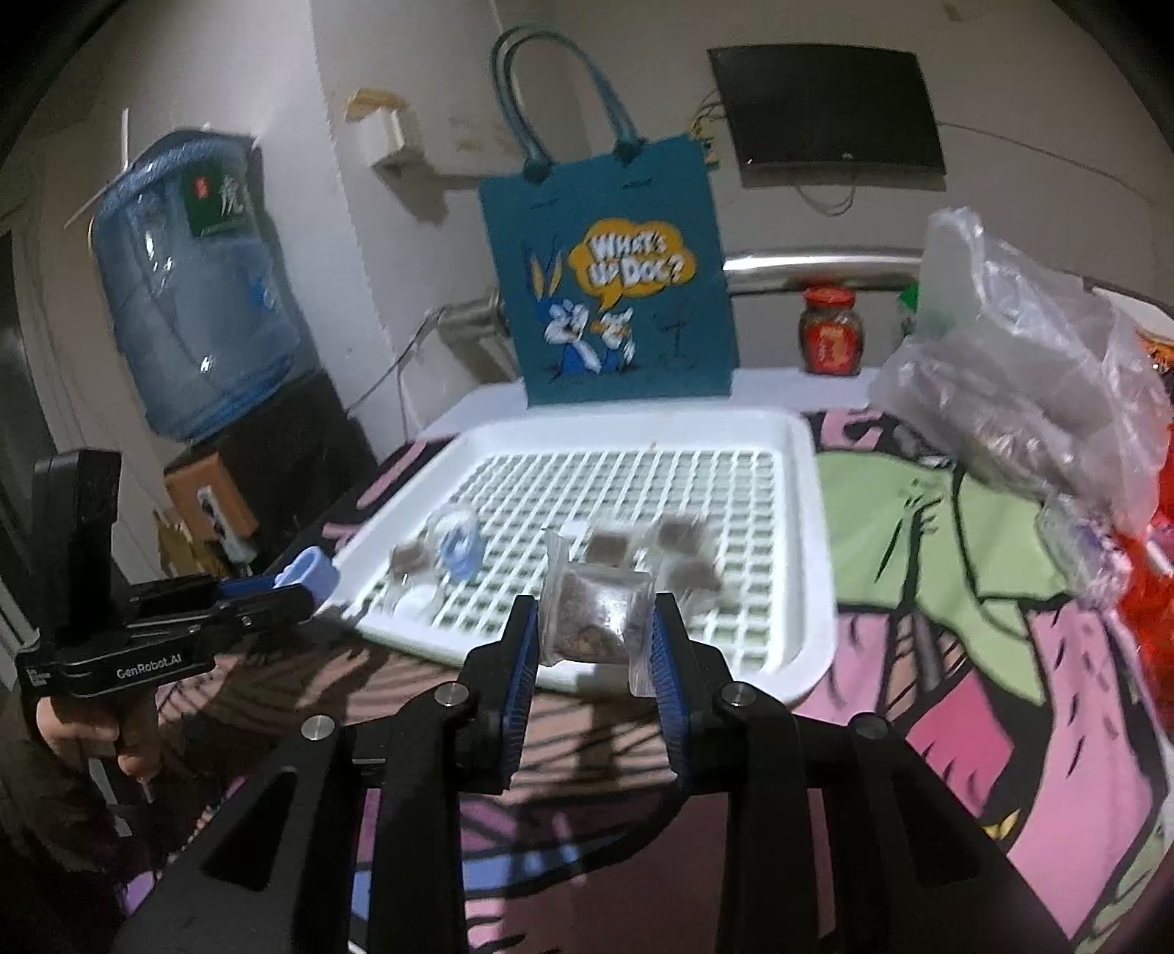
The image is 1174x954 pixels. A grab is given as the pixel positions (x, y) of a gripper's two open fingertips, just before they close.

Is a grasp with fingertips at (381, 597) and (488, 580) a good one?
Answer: No

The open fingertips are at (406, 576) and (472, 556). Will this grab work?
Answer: No

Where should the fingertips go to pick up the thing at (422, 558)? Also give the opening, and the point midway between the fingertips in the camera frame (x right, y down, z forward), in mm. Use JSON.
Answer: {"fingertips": [[386, 581], [495, 550]], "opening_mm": 84, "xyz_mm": [-104, 51, 296]}

